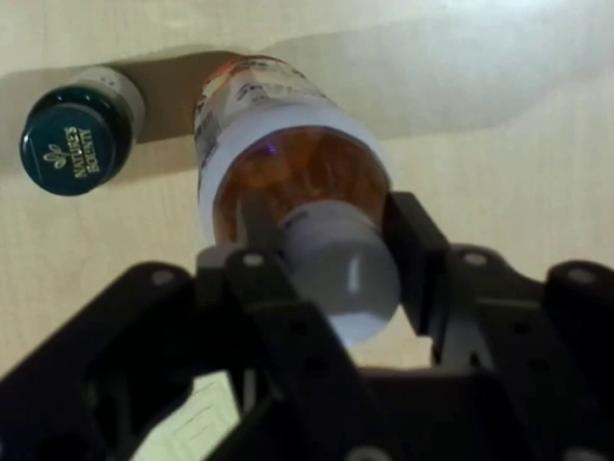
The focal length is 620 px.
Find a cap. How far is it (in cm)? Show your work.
Location: (70, 158)
Opposite edges: (21, 160), (114, 138)
Span in pixels = sqrt((114 - 21)^2 + (160 - 138)^2) = 96 px
Actual span: about 4.1 cm
Distance from the camera = focal length * actual span / span in pixels = 620 * 4.1 / 96 = 26.5 cm
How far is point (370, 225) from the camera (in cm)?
16.1
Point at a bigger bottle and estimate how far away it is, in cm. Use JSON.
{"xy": [285, 147], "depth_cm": 19.2}
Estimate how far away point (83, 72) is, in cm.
33.8
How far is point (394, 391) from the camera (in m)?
0.09
